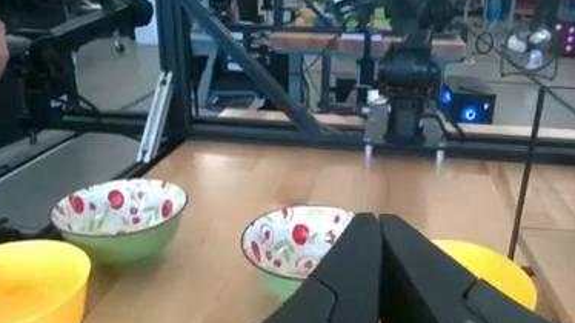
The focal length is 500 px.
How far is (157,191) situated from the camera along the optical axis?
0.598 m

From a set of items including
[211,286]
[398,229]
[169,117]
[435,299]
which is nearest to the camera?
[435,299]

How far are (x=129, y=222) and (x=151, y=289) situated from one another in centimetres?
12.5

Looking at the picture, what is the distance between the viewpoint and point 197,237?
0.591 m

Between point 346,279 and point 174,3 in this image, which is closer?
point 346,279

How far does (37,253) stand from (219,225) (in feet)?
0.676

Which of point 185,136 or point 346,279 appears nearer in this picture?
point 346,279

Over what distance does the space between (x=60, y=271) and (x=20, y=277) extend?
0.124 feet

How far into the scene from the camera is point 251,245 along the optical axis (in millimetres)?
481

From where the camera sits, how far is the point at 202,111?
99.6cm

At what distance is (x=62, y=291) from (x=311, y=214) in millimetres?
241

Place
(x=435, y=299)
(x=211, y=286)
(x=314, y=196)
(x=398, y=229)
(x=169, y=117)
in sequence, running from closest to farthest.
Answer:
(x=435, y=299), (x=398, y=229), (x=211, y=286), (x=314, y=196), (x=169, y=117)

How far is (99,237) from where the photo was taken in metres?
0.483

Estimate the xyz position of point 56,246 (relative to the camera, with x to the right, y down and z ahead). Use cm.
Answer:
(-20.6, 7.7, 46.9)

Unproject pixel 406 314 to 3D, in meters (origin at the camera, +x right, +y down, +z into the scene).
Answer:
(0.019, 0.025, 0.081)

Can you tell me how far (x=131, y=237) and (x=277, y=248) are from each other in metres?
0.139

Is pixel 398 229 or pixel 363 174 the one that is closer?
pixel 398 229

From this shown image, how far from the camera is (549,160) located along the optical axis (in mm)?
788

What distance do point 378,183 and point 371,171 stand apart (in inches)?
1.94

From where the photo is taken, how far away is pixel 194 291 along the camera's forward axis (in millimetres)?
488

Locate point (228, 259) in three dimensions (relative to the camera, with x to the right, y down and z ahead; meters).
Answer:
(-0.062, 0.104, 0.544)

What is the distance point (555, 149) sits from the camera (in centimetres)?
78.7

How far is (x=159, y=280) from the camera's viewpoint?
0.507 m
